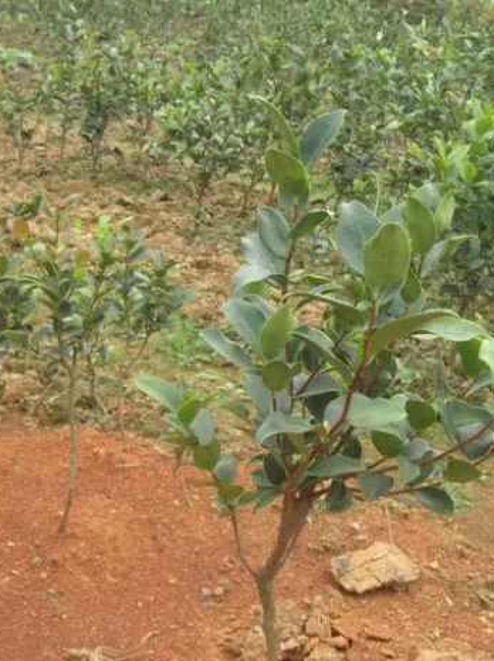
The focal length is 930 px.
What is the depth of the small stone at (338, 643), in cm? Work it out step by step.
Opposite edges: (327, 641), (349, 643)
Actual size ≈ 6.3 cm
Size in the image = √((349 - 327)² + (643 - 641)²) = 22 px
Distance = focal length · actual size / size in the image = 930 · 6.3 / 22 = 266.3 cm
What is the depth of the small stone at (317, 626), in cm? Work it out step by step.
Opposite edges: (318, 609), (318, 638)
Actual size ≈ 8.1 cm
Size in the image = 638 - 609 = 29 px
Distance = focal length · actual size / size in the image = 930 · 8.1 / 29 = 259.8 cm
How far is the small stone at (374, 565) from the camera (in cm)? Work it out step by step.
Opposite edges: (331, 577), (412, 559)
Actual size ≈ 25.8 cm
Size in the image = √((412 - 331)² + (577 - 559)²) = 83 px
Distance = focal length · actual size / size in the image = 930 · 25.8 / 83 = 289.1 cm
